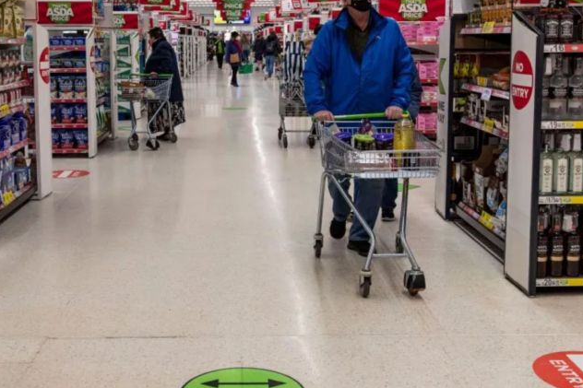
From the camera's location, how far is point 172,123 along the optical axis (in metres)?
11.9

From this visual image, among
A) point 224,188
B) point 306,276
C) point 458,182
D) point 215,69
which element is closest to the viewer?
point 306,276

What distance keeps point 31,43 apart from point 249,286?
13.1 ft

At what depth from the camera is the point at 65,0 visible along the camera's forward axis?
10296 millimetres

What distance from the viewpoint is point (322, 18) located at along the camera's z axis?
1542 cm

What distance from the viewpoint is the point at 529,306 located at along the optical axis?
4623mm

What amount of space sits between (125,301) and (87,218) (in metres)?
2.33

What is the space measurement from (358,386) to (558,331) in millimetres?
1280

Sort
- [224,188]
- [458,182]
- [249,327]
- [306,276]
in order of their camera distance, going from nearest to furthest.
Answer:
[249,327], [306,276], [458,182], [224,188]

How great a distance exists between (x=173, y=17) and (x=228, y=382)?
27907 mm

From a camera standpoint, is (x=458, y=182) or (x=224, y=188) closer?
(x=458, y=182)

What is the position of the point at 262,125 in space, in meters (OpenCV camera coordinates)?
(-0.50, -1.17, 14.34)

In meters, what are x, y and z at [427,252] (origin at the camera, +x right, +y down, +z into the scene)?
(0.93, 0.40, 5.80)

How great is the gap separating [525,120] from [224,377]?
2.30m

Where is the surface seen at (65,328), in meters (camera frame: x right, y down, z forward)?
(-1.14, 0.68, 4.14)

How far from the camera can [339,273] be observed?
525 centimetres

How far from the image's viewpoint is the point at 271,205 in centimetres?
734

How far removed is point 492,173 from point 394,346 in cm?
244

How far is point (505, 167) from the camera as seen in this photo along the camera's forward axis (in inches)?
220

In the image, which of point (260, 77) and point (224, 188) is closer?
point (224, 188)

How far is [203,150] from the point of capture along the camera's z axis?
36.2 feet

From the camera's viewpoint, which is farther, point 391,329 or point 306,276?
point 306,276

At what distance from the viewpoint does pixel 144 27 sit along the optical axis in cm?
1684
